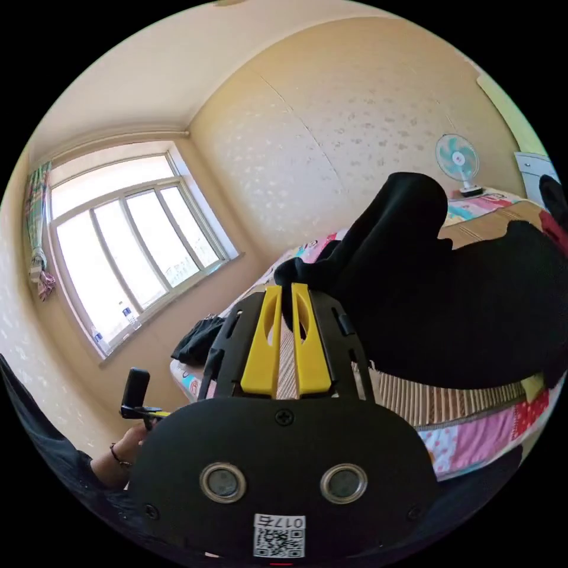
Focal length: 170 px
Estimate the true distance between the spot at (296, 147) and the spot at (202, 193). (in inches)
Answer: 59.5in
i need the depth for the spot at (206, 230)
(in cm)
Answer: 231.3cm
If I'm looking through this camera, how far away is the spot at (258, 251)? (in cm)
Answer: 271.1cm
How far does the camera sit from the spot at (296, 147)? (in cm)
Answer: 155.6cm
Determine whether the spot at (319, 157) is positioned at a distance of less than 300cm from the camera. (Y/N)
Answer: Y
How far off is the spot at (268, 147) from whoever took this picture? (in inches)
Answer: 65.7in
